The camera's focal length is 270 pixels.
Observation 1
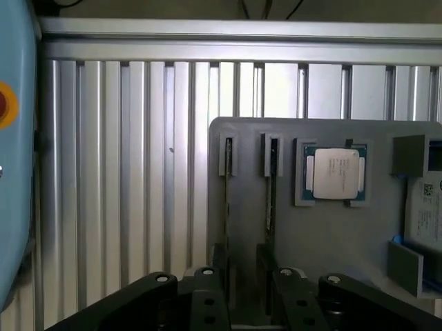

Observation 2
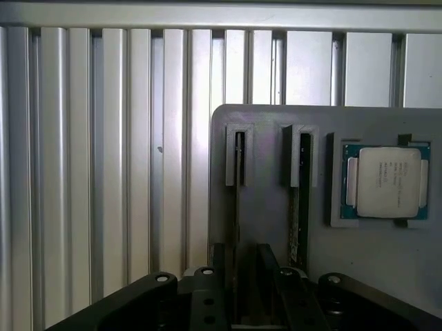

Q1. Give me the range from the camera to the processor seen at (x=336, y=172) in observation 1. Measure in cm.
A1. 22.5 cm

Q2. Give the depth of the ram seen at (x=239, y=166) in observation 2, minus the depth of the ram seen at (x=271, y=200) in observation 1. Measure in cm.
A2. -7.6 cm

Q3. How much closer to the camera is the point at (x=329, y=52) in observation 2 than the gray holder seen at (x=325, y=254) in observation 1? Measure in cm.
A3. 6.3 cm

